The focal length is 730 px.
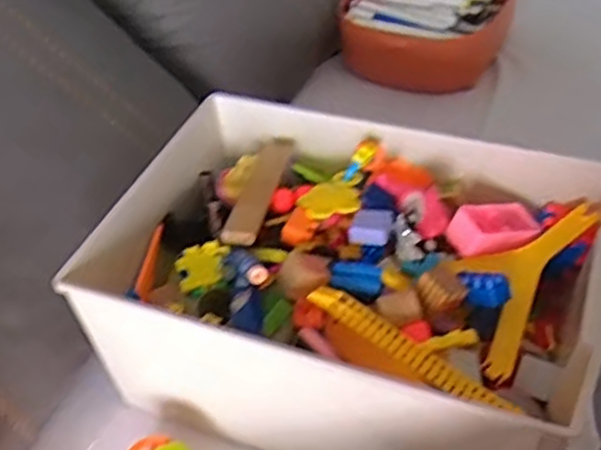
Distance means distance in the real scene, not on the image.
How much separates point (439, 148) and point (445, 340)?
0.212 meters

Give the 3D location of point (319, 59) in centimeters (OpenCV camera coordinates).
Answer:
(2.8, -24.9, 111.9)

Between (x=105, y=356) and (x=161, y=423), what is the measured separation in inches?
3.33

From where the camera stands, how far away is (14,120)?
67.7 cm

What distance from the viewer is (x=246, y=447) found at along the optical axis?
2.126ft

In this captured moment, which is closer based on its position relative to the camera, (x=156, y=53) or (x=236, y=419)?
(x=236, y=419)

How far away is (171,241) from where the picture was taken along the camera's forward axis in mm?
678

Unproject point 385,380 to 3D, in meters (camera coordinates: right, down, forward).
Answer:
(0.057, 0.105, 0.490)

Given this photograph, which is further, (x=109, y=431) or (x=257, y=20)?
(x=257, y=20)

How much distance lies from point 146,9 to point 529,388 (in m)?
0.695

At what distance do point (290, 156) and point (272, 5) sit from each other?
398mm

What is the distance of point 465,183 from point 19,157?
16.59 inches

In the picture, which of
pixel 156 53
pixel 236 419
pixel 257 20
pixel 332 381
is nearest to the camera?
pixel 332 381

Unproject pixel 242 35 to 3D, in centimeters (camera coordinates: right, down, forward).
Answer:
(-8.6, -27.7, 107.9)

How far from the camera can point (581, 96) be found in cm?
115.6

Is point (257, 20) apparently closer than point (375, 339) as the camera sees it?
No

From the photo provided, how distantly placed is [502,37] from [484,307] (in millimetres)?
653

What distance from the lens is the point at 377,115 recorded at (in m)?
1.159

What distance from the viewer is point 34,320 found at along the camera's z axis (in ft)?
2.058

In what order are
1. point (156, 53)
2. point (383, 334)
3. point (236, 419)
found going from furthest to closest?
point (156, 53)
point (236, 419)
point (383, 334)

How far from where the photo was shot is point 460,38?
3.438 ft

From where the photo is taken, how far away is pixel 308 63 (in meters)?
1.114

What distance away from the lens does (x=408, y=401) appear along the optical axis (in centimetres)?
49.1
